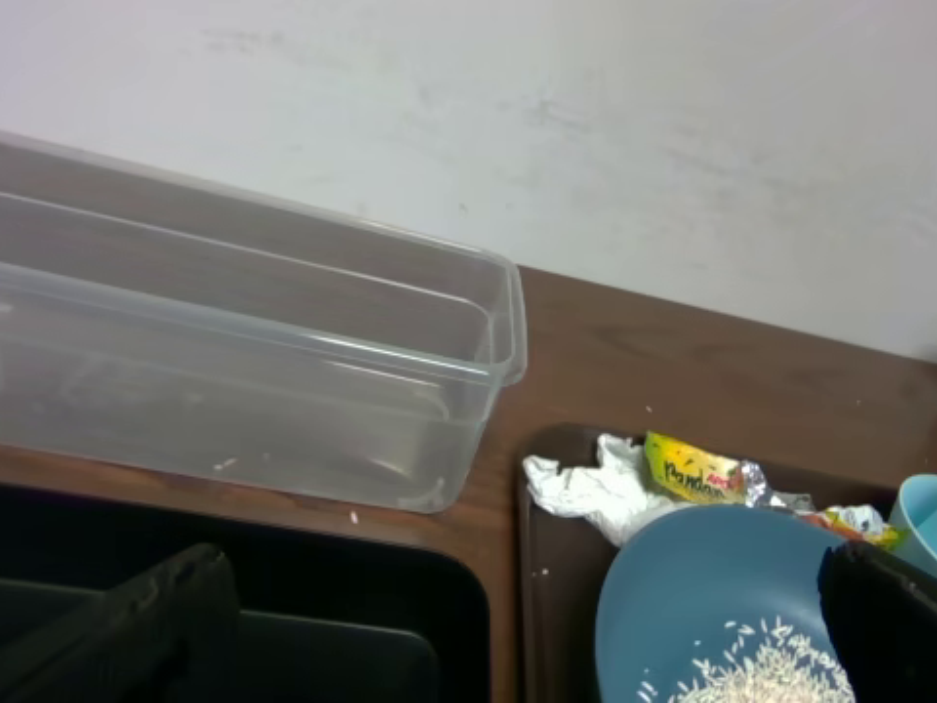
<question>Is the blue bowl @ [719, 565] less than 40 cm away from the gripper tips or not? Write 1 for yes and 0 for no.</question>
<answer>1</answer>
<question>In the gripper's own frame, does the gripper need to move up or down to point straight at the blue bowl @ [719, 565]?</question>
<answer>down</answer>
